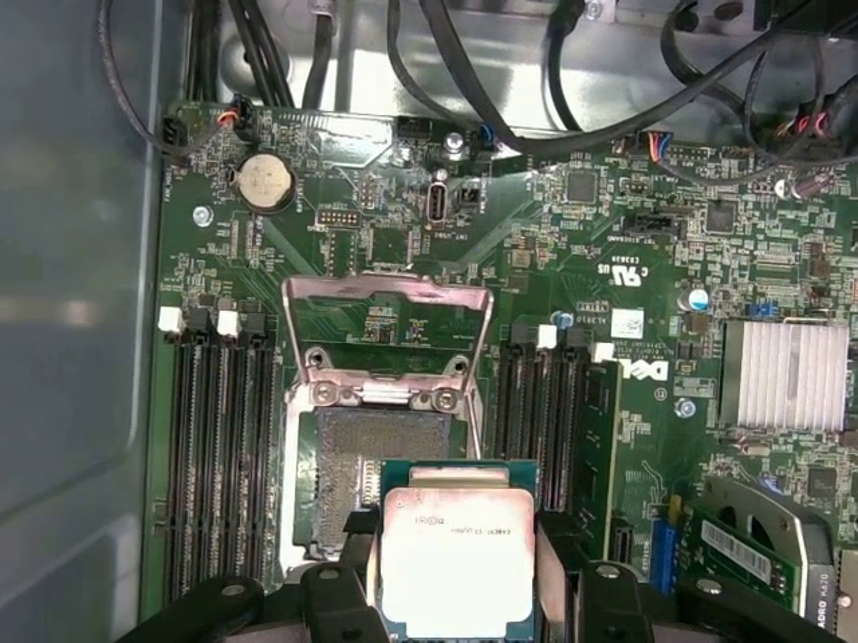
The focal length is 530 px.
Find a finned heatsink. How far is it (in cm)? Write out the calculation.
Location: (784, 369)
Opposite edges: (723, 372), (845, 380)
Span in pixels = sqrt((845 - 723)^2 + (380 - 372)^2) = 122 px
Actual span ≈ 4.8 cm
Distance from the camera = focal length * actual span / span in pixels = 530 * 4.8 / 122 = 20.9 cm
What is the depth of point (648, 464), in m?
0.22
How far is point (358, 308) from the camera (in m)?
0.21
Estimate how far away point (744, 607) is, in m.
0.09
